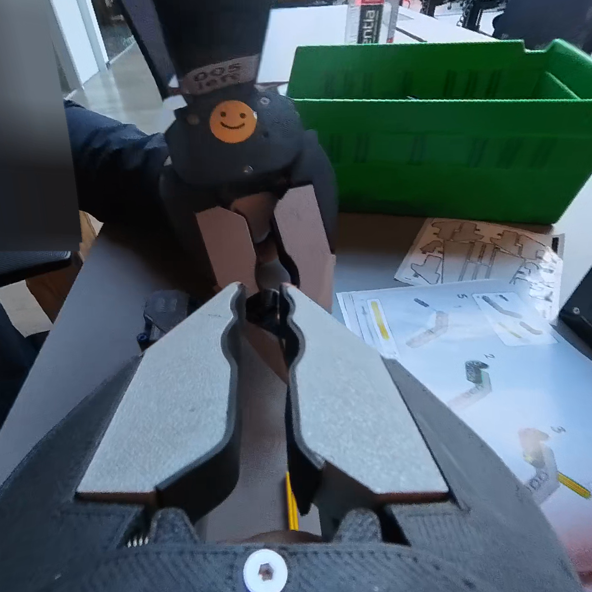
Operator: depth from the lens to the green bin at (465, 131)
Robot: 30.8 cm.
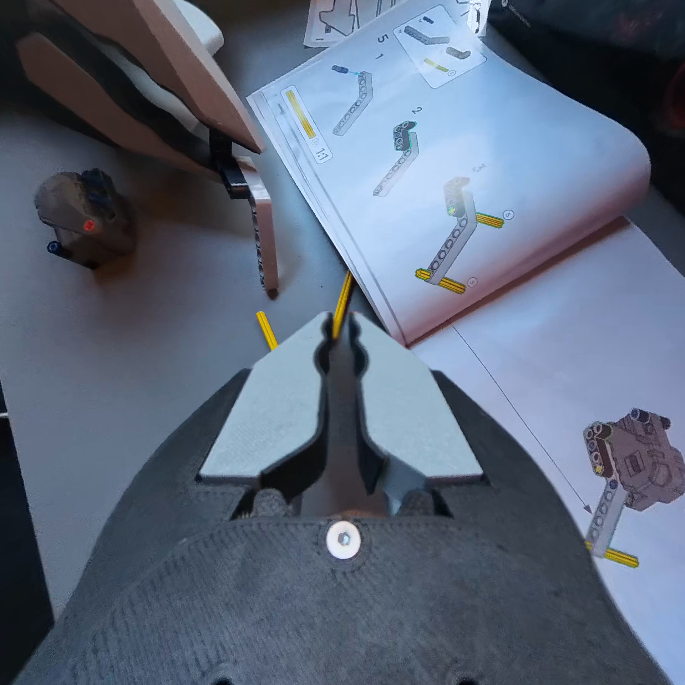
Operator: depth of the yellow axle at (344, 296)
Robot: 15.3 cm.
